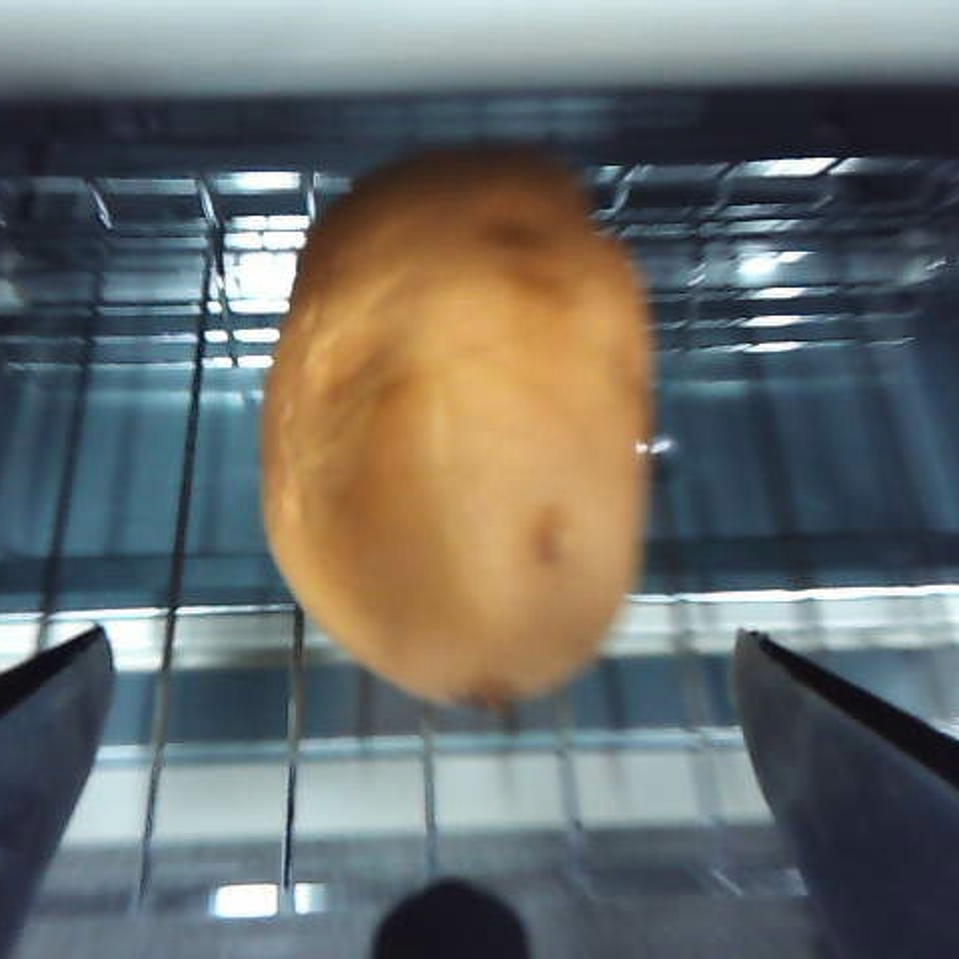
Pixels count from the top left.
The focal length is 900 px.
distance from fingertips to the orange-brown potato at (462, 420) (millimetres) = 36
